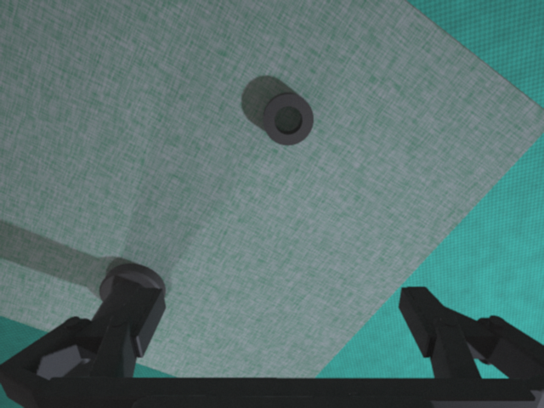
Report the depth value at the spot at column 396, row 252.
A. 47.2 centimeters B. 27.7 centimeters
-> A
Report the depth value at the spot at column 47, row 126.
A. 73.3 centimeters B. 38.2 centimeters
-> B
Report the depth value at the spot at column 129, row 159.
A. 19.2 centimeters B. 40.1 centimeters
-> B
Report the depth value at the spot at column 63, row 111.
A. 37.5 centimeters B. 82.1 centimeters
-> A
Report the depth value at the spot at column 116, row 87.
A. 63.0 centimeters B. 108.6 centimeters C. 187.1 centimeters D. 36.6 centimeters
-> D
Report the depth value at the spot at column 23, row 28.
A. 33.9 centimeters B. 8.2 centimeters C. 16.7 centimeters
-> A
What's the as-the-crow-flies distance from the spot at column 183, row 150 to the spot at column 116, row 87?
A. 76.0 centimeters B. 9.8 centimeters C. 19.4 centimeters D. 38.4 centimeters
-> B
